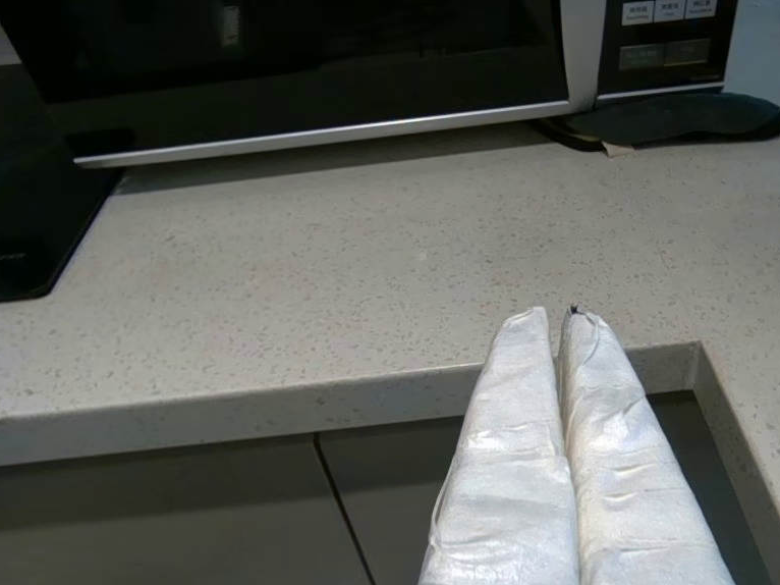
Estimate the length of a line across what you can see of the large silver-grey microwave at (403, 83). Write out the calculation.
Real size ≈ 48.4 cm
Opposite edges: (33, 83), (722, 83)
Size in pixels = 722 − 33 = 689 px
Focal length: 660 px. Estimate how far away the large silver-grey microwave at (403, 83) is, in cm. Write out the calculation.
Depth = focal length × real size / size in pixels = 660 × 48.4 / 689 = 46.4 cm
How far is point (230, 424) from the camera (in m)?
0.354
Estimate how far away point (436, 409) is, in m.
0.357
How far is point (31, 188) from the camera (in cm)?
50.8
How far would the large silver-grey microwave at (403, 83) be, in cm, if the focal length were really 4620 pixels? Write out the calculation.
Depth = focal length × real size / size in pixels = 4620 × 48.4 / 689 = 324.5 cm
